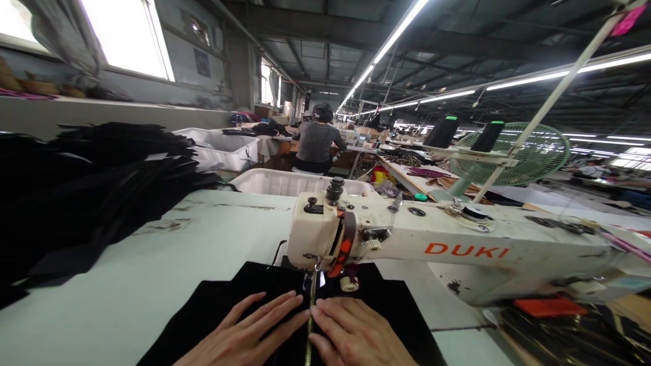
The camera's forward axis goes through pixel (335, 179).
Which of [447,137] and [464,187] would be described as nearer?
[447,137]

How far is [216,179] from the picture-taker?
1.824 ft

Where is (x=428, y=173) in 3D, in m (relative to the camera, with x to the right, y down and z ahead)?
(0.754, -0.067, 1.296)

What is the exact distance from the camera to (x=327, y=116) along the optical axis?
4.689 feet

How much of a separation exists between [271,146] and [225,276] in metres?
1.713

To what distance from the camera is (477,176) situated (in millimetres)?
711

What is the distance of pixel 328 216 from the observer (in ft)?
0.535

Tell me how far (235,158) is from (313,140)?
675mm

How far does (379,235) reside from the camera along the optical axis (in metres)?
0.165

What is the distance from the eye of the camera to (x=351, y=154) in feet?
7.487

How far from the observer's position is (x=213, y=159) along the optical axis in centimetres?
132.2

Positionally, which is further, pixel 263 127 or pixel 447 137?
pixel 263 127

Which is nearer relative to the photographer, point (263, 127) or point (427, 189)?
point (427, 189)

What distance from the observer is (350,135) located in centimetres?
184.4

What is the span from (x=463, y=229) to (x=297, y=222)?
18.8cm

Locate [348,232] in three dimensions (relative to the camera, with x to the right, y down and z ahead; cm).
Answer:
(1.0, 5.4, 12.3)

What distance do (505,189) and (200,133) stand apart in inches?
135.06

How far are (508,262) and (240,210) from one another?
521mm

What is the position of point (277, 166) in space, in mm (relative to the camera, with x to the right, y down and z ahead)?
(-809, -244, 2211)

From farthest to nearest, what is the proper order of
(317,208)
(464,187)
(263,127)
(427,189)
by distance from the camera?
(263,127) > (427,189) > (464,187) > (317,208)

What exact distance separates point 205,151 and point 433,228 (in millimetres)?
1682

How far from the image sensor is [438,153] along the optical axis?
0.479 m

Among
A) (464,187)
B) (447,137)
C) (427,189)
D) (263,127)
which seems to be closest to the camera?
(447,137)
